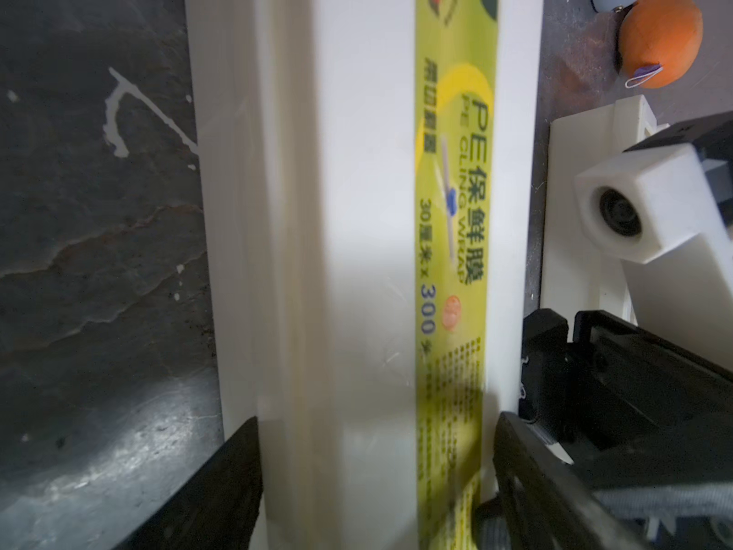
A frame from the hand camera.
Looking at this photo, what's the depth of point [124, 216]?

10.4 centimetres

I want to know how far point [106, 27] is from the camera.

9.5 centimetres

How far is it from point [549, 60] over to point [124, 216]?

38.2 centimetres

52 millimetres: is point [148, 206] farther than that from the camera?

Yes

